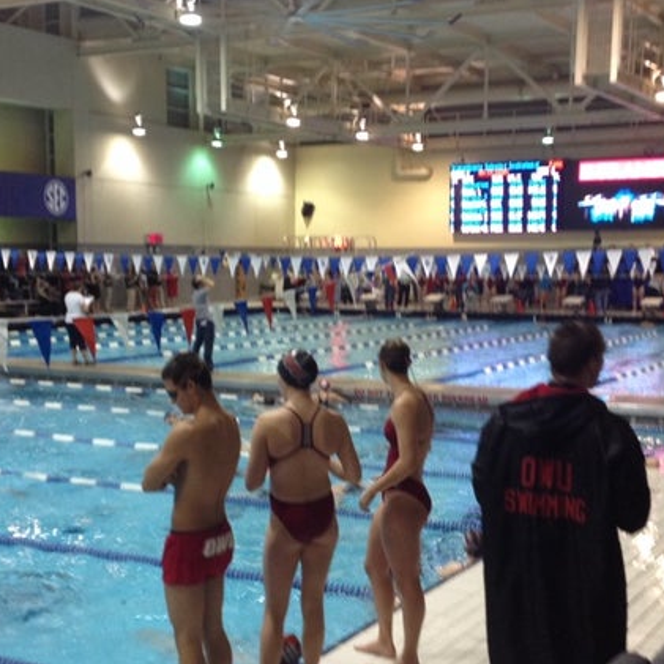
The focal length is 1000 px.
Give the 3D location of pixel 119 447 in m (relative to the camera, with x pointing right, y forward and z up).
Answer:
(-2.20, 10.36, -1.19)

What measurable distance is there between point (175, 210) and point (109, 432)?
1789 centimetres

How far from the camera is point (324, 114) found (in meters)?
27.6

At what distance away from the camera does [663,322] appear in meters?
25.6

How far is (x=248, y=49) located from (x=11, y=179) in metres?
6.28

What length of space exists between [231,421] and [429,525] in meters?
4.13

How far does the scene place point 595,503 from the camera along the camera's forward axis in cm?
264

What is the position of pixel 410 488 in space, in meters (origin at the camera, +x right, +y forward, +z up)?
(0.33, 4.11, -0.64)

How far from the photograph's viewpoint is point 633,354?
1843 centimetres

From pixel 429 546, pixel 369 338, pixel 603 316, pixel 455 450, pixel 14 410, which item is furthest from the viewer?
pixel 603 316

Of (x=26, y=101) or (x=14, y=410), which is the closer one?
(x=14, y=410)

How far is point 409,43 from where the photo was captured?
20.8 m

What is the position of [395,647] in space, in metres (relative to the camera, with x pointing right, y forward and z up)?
(0.29, 4.51, -1.43)

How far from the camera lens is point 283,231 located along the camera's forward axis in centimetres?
3312

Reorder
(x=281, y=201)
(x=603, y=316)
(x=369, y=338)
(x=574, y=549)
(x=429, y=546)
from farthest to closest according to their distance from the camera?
1. (x=281, y=201)
2. (x=603, y=316)
3. (x=369, y=338)
4. (x=429, y=546)
5. (x=574, y=549)

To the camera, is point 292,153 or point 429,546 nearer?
point 429,546

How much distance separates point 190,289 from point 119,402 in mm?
15909

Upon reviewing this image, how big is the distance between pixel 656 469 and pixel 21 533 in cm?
517

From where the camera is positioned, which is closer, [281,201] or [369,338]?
[369,338]

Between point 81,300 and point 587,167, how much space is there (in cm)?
1746

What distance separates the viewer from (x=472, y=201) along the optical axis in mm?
29857

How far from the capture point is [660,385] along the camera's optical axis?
14144mm

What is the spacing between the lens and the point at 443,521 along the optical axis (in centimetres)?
763
